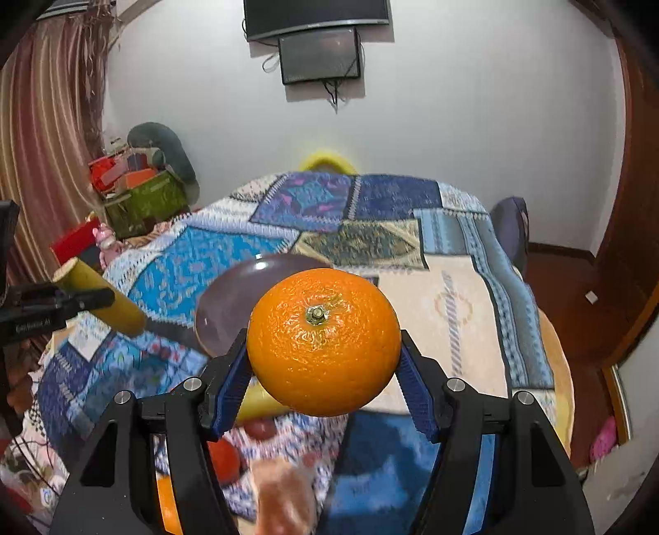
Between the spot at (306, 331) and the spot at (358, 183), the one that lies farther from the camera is the spot at (358, 183).
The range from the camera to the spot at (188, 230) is 52.2 centimeters.
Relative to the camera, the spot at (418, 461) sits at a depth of 16.5 centimeters.
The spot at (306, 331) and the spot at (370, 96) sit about 134.3 centimeters from each other.
